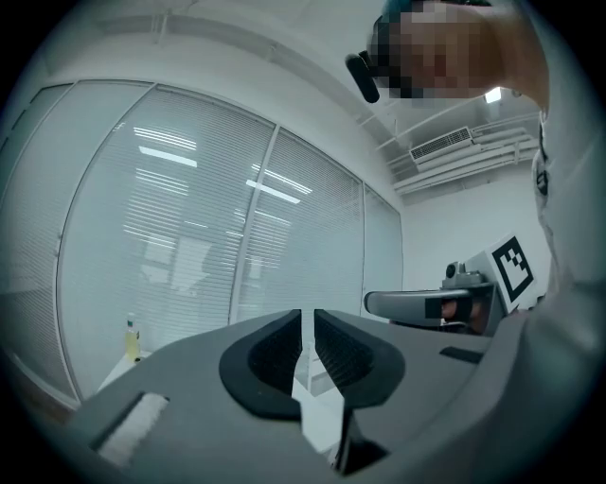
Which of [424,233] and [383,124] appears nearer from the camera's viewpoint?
[383,124]

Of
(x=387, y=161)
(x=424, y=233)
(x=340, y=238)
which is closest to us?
(x=340, y=238)

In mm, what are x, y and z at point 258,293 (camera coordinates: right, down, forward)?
(-265, 298, 768)

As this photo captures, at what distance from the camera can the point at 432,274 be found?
1.64 meters

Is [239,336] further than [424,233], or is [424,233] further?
[424,233]

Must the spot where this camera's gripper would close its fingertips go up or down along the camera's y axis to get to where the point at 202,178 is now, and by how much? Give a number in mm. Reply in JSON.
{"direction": "up", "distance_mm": 408}

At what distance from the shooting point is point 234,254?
72.8 cm

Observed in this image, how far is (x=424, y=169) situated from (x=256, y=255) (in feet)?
8.00

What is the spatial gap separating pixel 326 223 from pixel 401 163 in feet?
7.00

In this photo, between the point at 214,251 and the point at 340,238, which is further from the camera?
the point at 340,238

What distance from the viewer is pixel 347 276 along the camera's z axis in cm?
117.8

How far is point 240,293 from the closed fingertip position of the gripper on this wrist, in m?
0.74

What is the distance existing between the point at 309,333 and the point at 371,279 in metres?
0.85

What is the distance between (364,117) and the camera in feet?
5.45

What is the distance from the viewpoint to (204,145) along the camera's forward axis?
665 mm

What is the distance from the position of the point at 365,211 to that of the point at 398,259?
3.171 feet

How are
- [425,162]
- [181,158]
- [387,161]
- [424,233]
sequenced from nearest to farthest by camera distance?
[181,158] < [425,162] < [424,233] < [387,161]

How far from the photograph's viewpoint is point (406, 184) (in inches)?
75.25

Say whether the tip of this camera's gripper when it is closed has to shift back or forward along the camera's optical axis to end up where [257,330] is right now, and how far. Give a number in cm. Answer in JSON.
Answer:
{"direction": "back", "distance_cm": 3.7}

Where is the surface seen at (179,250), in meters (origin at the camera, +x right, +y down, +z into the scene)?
(-0.614, 0.047, 0.571)

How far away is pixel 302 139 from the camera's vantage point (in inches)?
42.58

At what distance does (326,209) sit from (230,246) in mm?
771

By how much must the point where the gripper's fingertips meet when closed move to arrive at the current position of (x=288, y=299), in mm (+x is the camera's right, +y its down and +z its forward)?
(-110, 313, 755)

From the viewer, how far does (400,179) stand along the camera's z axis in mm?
2259

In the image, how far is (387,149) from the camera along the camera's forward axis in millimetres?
2077

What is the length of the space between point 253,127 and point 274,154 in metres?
0.28

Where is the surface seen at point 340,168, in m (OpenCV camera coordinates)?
(0.365, -0.742, 1.337)
